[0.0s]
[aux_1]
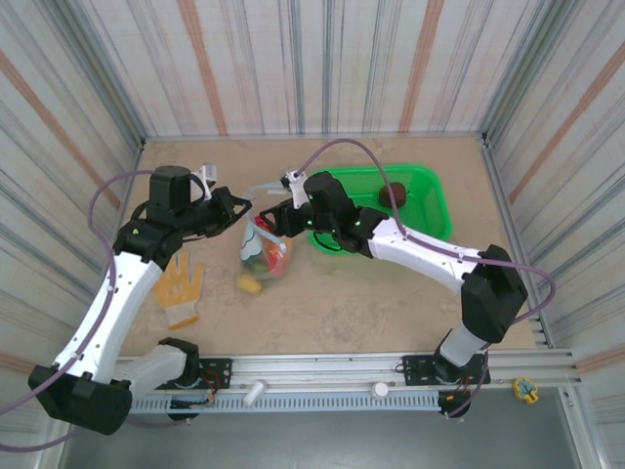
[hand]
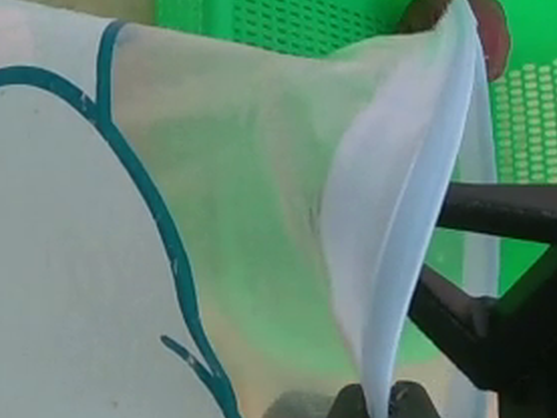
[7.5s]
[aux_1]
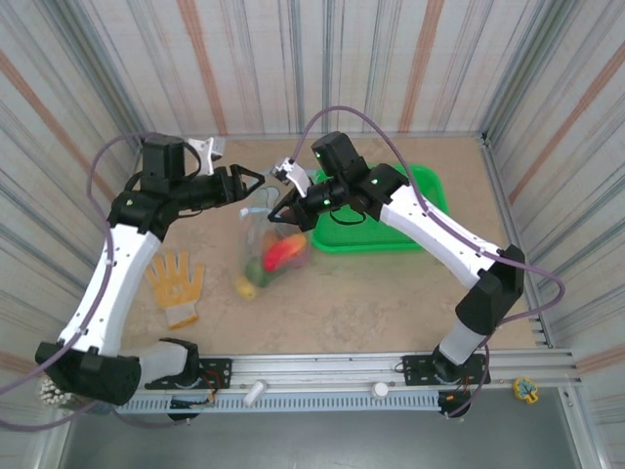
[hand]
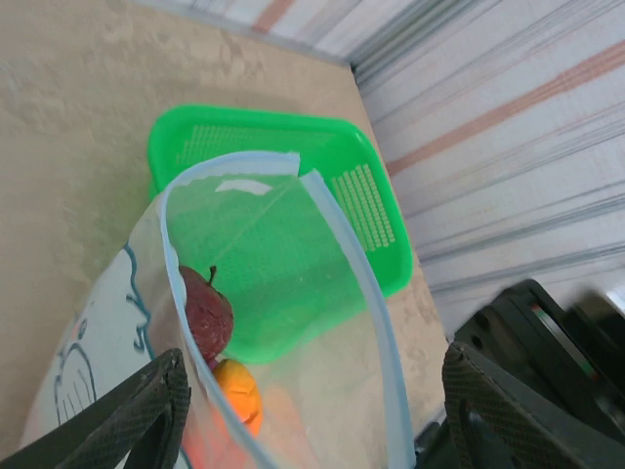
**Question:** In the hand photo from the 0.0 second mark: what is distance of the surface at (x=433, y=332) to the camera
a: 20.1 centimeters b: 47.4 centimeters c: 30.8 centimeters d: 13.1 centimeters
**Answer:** a

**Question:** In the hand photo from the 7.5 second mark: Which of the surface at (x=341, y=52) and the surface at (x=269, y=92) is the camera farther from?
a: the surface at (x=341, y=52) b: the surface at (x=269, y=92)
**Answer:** a

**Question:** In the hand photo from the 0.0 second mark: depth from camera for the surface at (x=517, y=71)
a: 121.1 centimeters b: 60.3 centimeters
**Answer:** b

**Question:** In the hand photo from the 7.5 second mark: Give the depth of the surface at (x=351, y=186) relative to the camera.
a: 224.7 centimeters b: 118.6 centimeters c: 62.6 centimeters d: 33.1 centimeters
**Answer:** c

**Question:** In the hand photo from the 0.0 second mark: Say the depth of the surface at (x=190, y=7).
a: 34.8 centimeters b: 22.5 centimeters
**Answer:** a

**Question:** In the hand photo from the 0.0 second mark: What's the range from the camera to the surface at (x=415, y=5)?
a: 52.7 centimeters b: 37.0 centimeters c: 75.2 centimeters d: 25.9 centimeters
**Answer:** a

